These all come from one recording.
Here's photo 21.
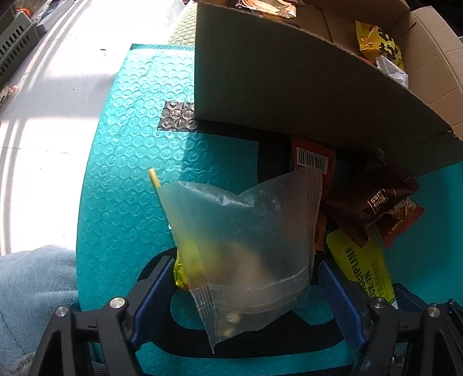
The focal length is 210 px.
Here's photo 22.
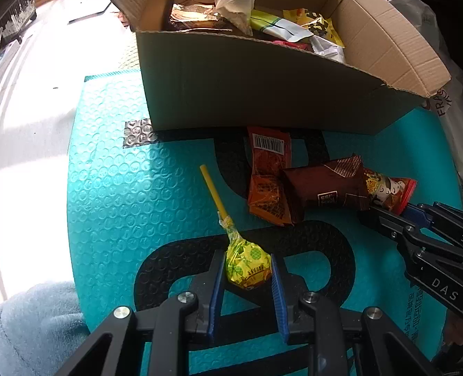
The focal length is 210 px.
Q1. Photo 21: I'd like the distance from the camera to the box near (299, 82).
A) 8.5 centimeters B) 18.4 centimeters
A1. A) 8.5 centimeters

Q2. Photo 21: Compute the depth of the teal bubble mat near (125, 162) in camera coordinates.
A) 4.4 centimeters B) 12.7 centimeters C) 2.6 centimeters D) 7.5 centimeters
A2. B) 12.7 centimeters

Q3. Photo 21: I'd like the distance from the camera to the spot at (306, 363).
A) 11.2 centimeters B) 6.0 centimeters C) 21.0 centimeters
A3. A) 11.2 centimeters

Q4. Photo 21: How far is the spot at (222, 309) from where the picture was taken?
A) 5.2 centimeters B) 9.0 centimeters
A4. B) 9.0 centimeters

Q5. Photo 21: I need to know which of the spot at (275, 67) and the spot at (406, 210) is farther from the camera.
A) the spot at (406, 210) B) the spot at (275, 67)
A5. A) the spot at (406, 210)

